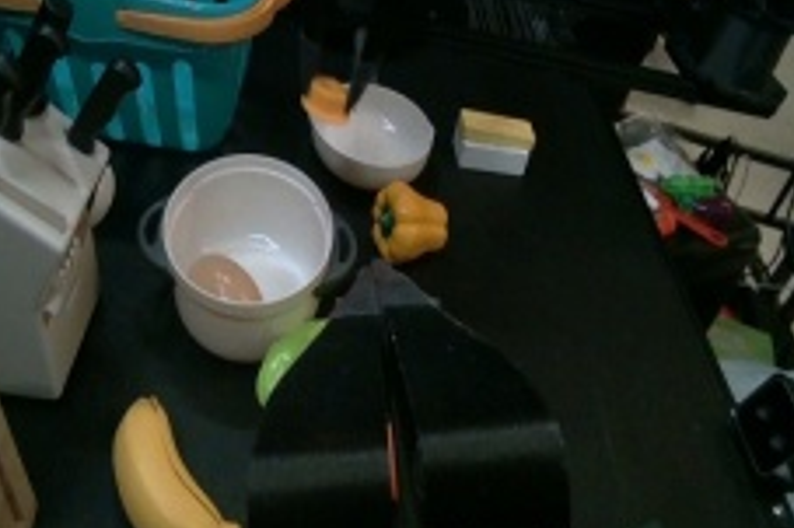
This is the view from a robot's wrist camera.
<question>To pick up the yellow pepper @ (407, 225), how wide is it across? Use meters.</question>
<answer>About 0.056 m</answer>
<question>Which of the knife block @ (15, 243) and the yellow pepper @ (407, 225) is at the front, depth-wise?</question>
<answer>The knife block</answer>
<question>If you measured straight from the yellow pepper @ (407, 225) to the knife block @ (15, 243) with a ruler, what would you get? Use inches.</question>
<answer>About 10.0 in</answer>
